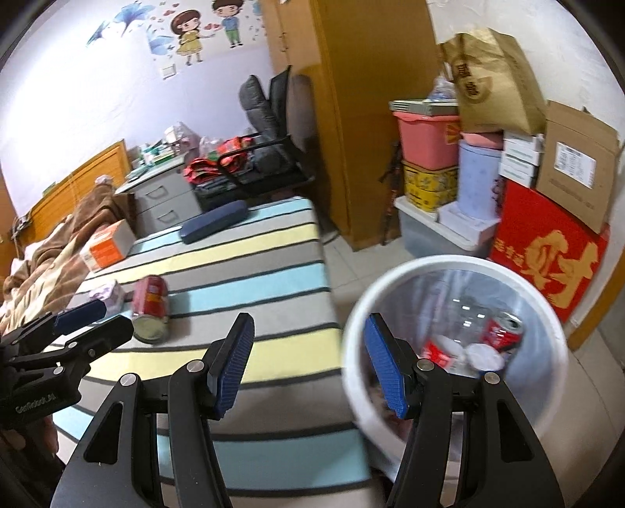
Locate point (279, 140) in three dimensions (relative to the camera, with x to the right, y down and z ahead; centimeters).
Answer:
(-9.7, -43.6, 80.8)

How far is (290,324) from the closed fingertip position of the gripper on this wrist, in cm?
11.5

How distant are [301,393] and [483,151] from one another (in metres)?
0.783

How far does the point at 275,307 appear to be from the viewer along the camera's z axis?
0.858 feet

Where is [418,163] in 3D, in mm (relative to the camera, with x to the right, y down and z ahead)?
(411, -348, 759)

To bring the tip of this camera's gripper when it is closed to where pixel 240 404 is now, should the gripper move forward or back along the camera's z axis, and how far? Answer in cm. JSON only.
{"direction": "forward", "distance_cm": 4.8}

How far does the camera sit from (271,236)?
37.9 centimetres

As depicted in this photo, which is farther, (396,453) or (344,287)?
(344,287)

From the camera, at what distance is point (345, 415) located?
0.157 metres

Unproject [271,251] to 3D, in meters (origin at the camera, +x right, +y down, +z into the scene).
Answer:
(-0.050, -0.012, 0.348)

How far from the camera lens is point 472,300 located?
9.87 inches

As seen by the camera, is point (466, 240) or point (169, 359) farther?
point (466, 240)

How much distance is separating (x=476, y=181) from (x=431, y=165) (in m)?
0.173

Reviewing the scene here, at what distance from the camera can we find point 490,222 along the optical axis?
24.37 inches

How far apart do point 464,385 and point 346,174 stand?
0.877m

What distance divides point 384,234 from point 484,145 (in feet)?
2.003

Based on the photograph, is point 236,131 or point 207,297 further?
point 236,131

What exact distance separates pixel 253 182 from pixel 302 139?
1.383 feet

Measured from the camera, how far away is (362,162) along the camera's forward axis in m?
0.845

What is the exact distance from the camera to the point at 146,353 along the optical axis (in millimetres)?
230

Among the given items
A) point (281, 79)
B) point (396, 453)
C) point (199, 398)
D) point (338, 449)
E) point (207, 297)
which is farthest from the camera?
point (281, 79)

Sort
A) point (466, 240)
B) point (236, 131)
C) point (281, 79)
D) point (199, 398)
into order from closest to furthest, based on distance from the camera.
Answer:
1. point (199, 398)
2. point (466, 240)
3. point (281, 79)
4. point (236, 131)

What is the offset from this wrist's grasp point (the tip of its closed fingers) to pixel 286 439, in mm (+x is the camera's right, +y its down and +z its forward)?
(-16, 102, 19)

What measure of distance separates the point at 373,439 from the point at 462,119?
0.857 meters

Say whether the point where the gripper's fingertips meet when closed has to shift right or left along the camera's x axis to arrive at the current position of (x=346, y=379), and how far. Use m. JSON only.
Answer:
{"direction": "right", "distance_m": 0.031}

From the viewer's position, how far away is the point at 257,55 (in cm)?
106.3

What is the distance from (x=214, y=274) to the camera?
1.086 ft
